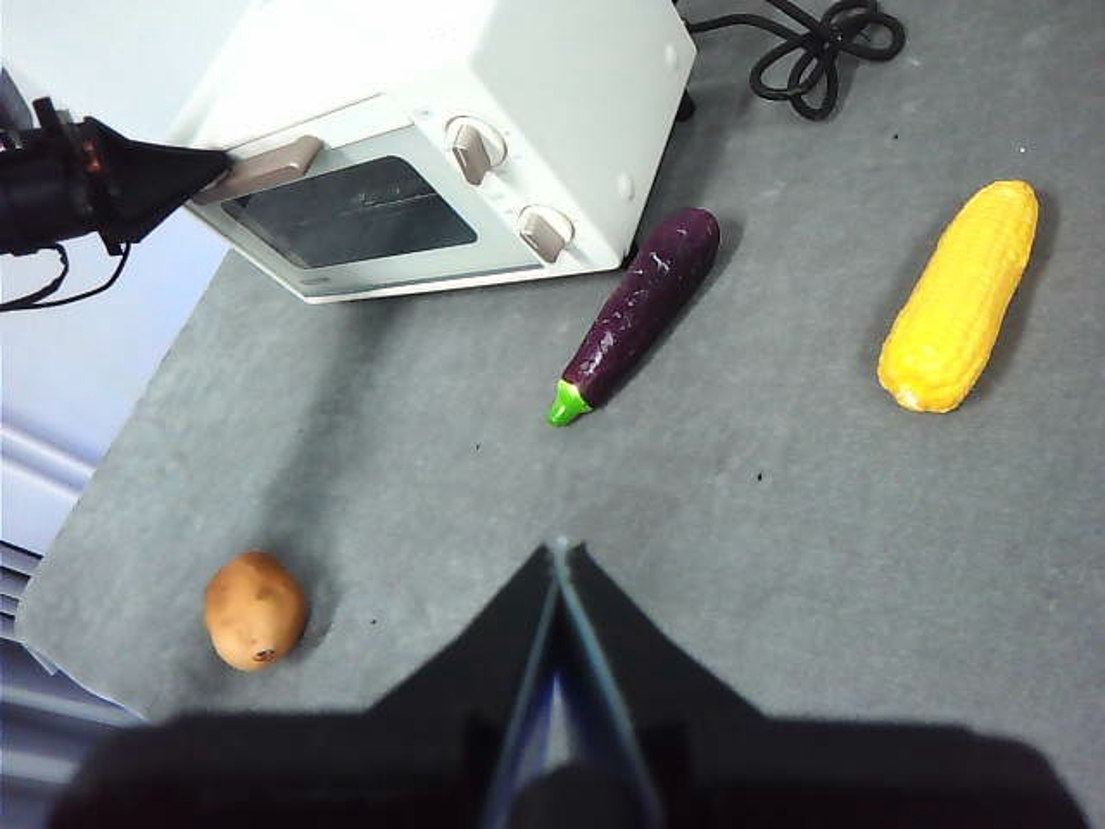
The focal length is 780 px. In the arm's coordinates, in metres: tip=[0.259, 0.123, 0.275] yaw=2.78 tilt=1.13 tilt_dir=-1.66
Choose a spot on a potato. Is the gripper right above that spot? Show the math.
Potato: at (256, 608)
Spot straight below the gripper: below the image
Error right in the image ≈ -0.356 m
Error up in the image ≈ 0.162 m
Image right, in the arm's axes = (cos(yaw), sin(yaw)) = (cos(2.78), sin(2.78)) = (-0.935, 0.354)
Image up, in the arm's axes = (-sin(yaw), cos(yaw)) = (-0.354, -0.935)
Move = error right × image right + error up × image up = -0.356 × (-0.935, 0.354) + 0.162 × (-0.354, -0.935) = (0.276, -0.277) m
New position = tip + move = (0.259, 0.123) + (0.276, -0.277) = (0.535, -0.154) m
Length of the move = √(0.276² + (-0.277)²) = 0.391 m
Lined up (within 0.02 m)? 0.391 ≥ 0.02, so no
